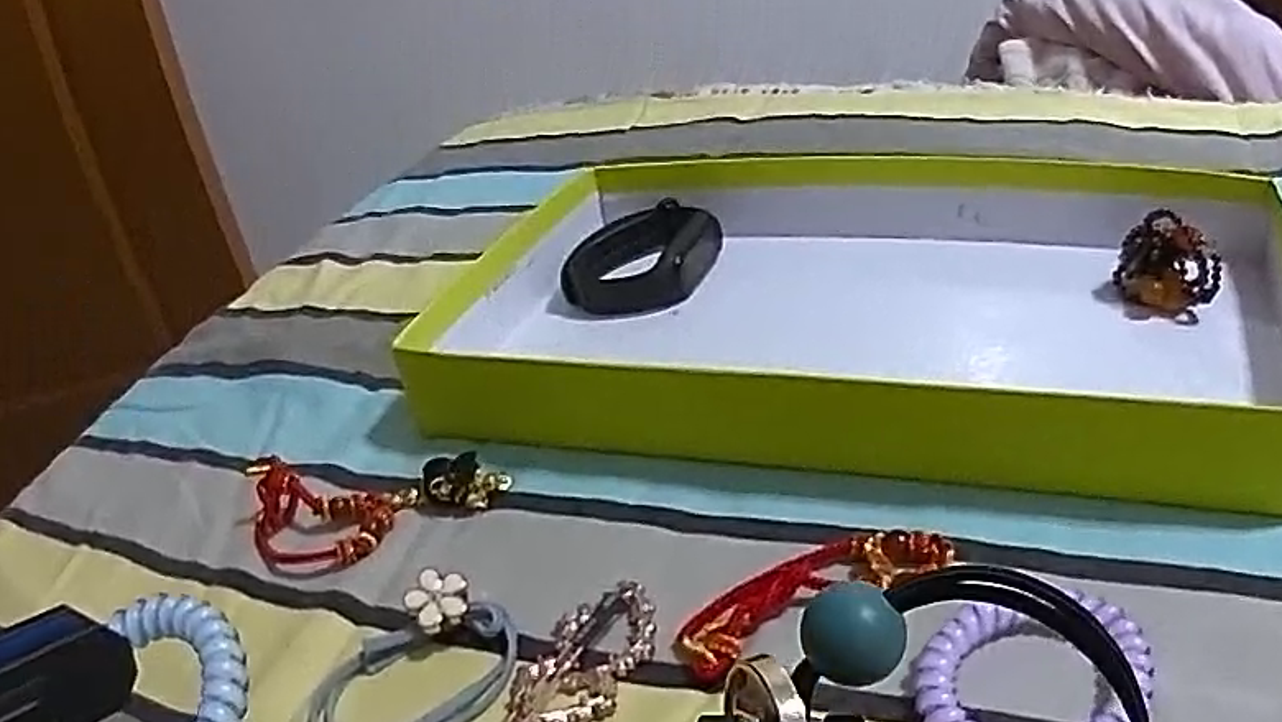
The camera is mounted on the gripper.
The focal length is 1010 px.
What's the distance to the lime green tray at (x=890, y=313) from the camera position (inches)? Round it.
13
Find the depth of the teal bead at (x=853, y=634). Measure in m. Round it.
0.12
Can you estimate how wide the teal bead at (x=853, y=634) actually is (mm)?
13
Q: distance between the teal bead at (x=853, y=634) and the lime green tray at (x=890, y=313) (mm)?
233
